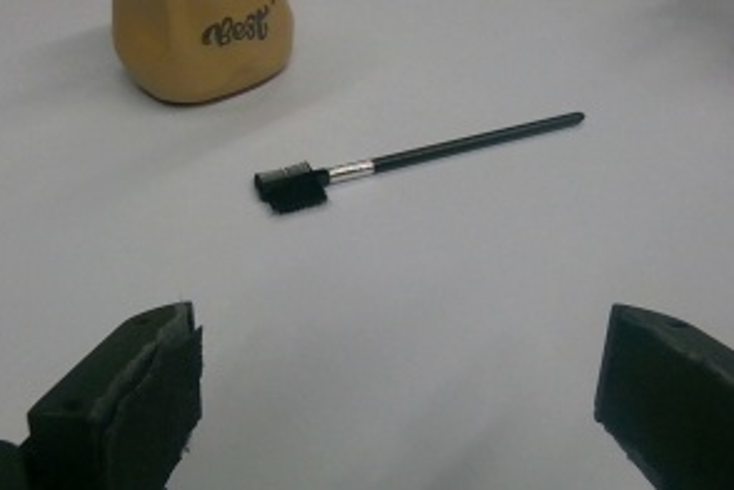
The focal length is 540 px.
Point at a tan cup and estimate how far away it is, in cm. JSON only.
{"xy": [198, 46], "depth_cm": 23.4}
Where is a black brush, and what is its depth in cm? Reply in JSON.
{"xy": [290, 186], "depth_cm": 22.5}
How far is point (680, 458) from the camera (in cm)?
7.9
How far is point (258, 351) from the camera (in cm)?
18.1
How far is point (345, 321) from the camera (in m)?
0.191
